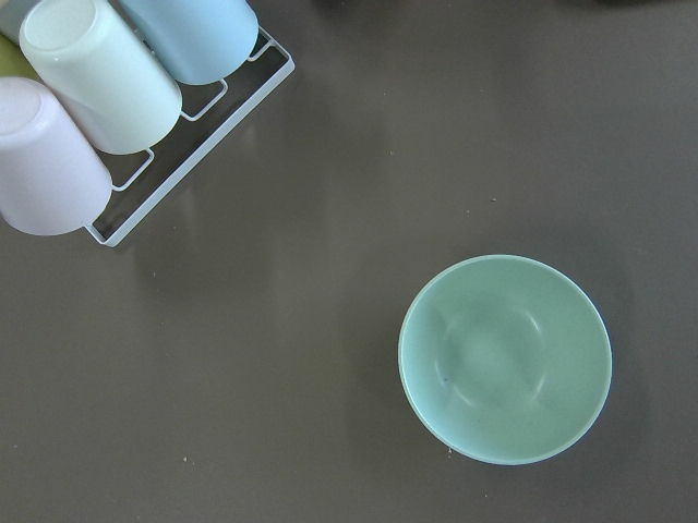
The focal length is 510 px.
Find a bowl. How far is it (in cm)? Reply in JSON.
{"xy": [505, 348], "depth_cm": 37.9}
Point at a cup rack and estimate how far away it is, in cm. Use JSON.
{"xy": [146, 174], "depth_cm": 44.0}
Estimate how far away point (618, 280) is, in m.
0.379
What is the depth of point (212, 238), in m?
0.427
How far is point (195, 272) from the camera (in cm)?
42.4
